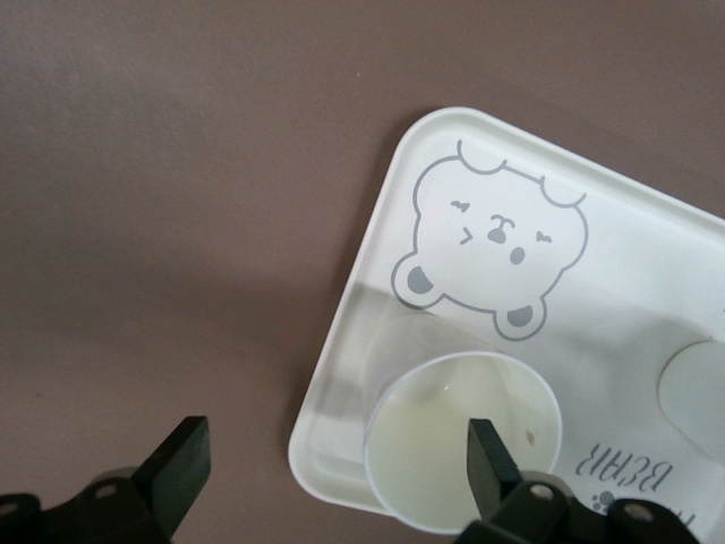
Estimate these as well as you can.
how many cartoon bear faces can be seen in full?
just one
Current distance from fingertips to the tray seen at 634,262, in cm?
19.6 cm
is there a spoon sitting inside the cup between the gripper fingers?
no, there's no spoon in the cup.
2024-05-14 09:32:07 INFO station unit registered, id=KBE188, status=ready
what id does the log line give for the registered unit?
the registered unit's id is KBE188.
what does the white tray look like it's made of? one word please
plastic
